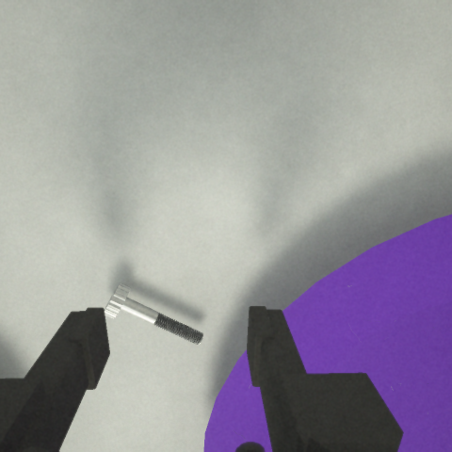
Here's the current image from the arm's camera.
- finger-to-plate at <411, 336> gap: 11.8 centimeters
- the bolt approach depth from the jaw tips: 2.2 centimeters
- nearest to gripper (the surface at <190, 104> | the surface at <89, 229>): The surface at <89, 229>
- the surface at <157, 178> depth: 11.6 centimeters
